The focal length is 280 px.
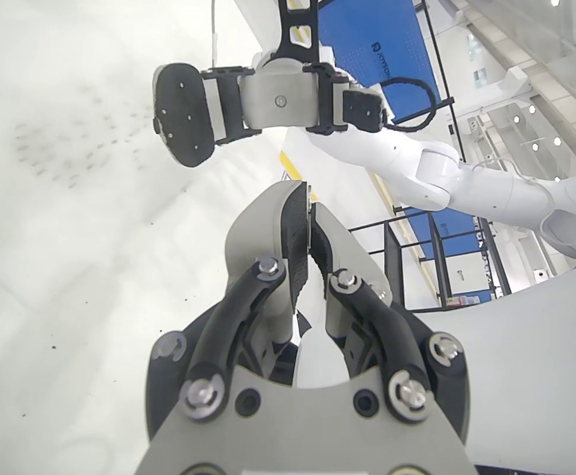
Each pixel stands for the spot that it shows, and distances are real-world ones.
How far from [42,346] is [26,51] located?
0.237 metres

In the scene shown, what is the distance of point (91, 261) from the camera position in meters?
0.254

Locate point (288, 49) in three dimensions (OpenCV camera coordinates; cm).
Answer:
(0.0, -16.8, 23.7)

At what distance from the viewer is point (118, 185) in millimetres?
280

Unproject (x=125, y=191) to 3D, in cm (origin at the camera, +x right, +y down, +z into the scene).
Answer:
(-16.1, -4.5, 28.5)

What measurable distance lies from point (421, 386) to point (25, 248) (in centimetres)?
27.1

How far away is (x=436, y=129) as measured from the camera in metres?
3.100

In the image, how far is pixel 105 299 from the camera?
26.0 cm

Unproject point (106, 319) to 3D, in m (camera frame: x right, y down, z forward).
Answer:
(-0.156, 0.071, 0.258)

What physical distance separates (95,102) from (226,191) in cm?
18.9

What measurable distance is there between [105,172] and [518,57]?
778.8 centimetres

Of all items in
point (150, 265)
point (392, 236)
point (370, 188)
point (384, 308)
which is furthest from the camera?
point (370, 188)

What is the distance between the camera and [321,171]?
94.49 inches

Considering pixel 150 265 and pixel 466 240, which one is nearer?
pixel 150 265

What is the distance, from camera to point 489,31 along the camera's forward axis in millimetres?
5498

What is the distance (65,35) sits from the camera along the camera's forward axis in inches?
9.79

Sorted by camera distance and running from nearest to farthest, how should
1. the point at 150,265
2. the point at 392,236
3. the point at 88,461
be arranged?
the point at 88,461, the point at 150,265, the point at 392,236

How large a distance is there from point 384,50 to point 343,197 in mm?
1543

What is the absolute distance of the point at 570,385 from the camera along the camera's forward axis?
294 millimetres

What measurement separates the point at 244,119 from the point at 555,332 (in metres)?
0.443

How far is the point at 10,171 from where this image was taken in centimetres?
20.9

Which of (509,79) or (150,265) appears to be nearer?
(150,265)
